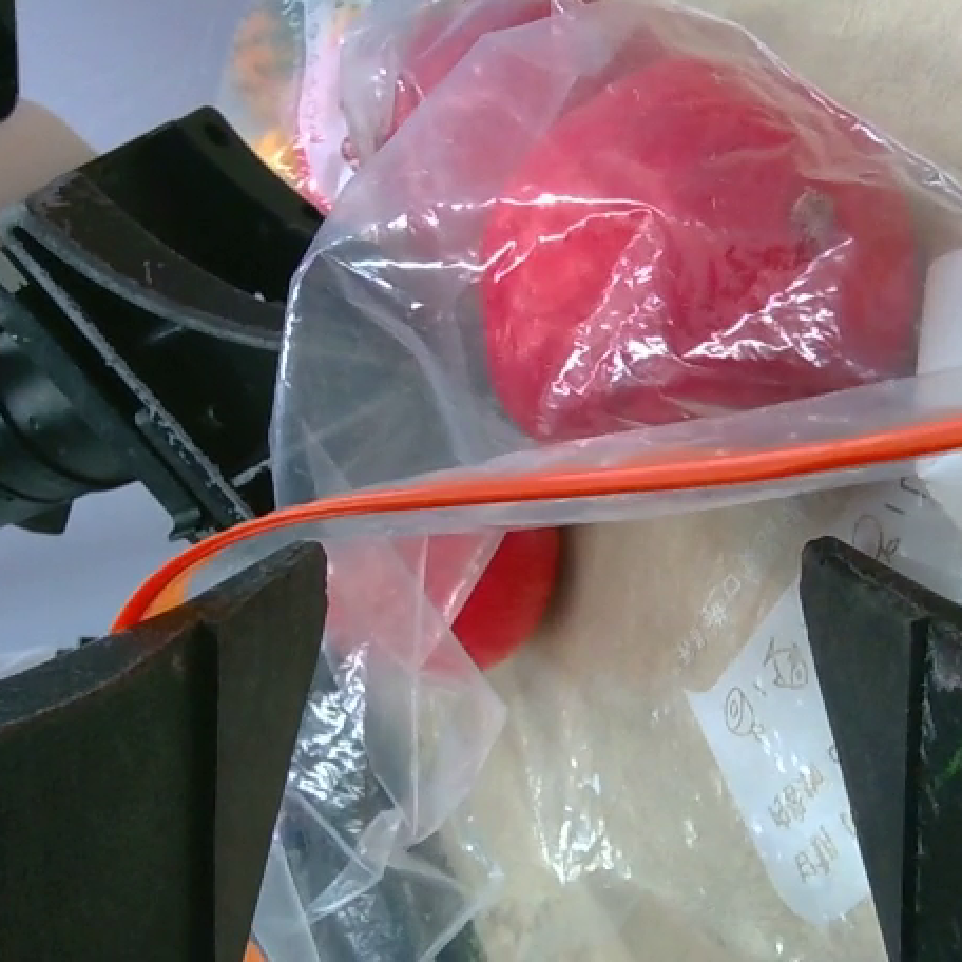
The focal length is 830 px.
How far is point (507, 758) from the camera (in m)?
0.284
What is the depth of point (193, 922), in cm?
9.6
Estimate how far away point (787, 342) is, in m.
0.118
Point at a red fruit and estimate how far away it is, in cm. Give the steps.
Pixel: (697, 249)
Edges: (487, 272), (904, 196)
Apparent span = sqrt((904 - 487)^2 + (272 - 196)^2) = 424 px
Physical span ≈ 6.5 cm
Depth = focal length * physical span / apparent span = 830 * 6.5 / 424 = 12.7 cm
